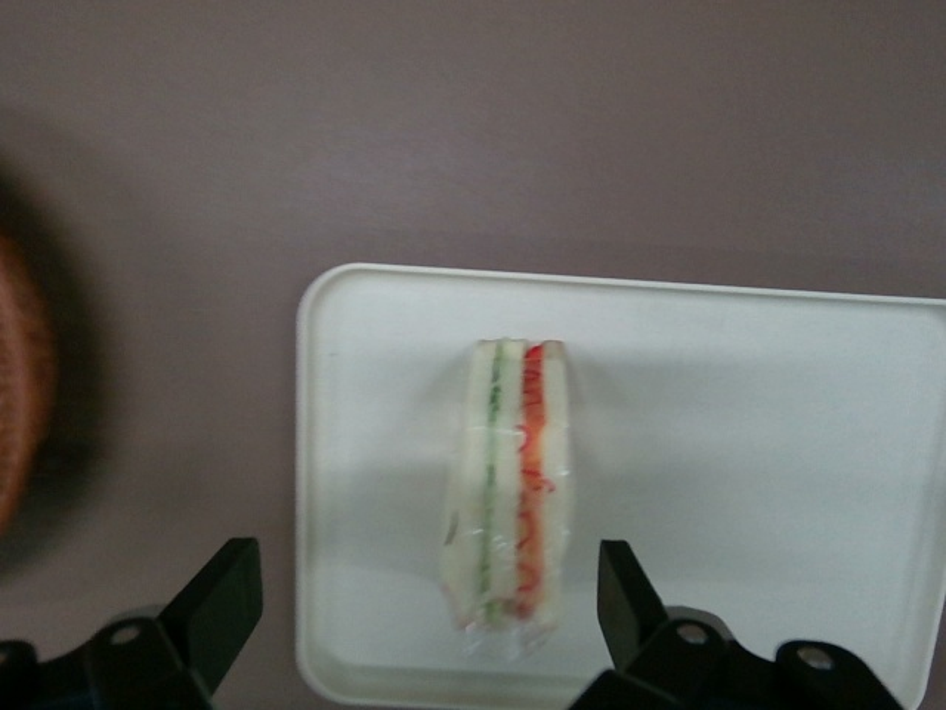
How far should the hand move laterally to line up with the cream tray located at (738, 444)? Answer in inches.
right: 6.4 inches

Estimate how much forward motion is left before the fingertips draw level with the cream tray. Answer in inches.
approximately 6.4 inches

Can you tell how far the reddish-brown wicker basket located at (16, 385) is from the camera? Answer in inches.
approximately 10.5 inches

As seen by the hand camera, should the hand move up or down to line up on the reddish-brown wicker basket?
up

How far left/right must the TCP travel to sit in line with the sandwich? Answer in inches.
right: 1.1 inches

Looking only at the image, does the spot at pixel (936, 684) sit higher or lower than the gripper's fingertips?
lower

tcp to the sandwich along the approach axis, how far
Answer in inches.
approximately 3.6 inches

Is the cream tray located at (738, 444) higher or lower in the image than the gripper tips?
higher

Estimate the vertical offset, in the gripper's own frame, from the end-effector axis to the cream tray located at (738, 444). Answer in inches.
down: 0.9 inches

